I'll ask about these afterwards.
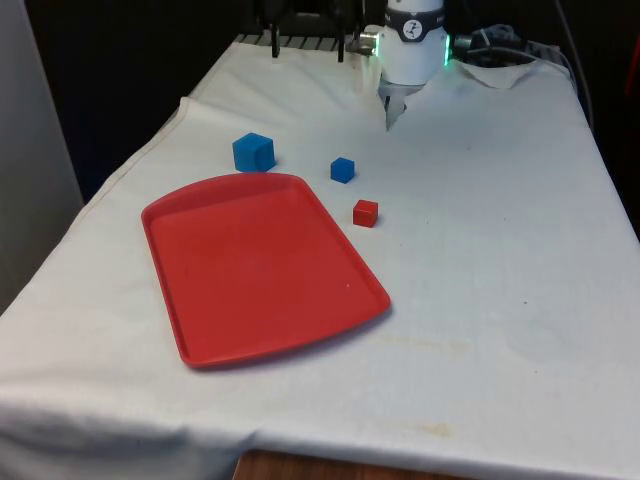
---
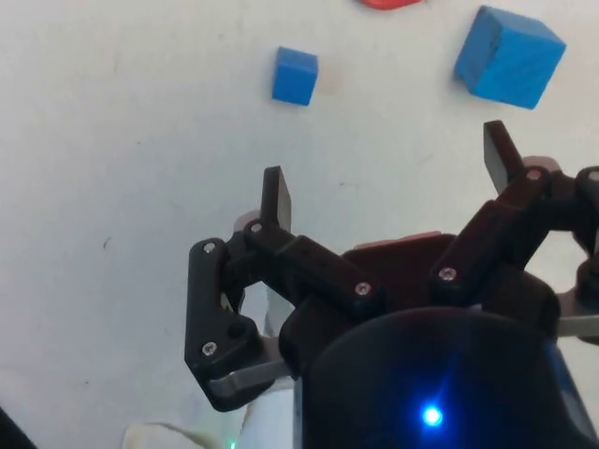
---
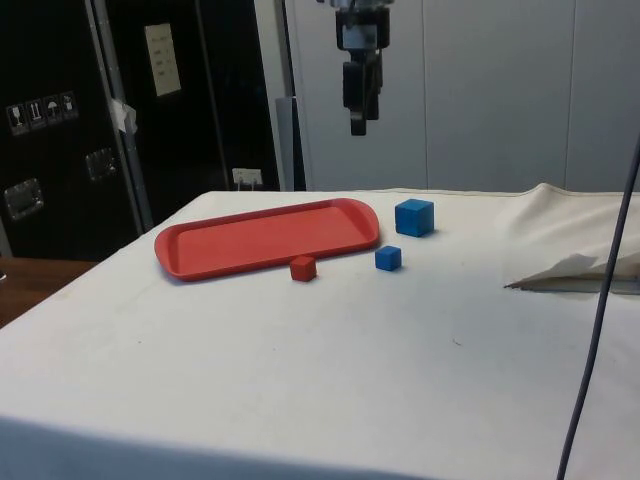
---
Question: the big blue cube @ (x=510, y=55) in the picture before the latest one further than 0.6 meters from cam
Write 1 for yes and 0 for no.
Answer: 0

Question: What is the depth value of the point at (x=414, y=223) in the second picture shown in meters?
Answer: approx. 0.527 meters

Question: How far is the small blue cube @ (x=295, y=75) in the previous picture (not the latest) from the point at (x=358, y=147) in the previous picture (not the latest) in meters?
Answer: approx. 0.096 meters

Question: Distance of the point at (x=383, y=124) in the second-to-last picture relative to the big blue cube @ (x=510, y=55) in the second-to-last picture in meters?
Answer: approx. 0.113 meters

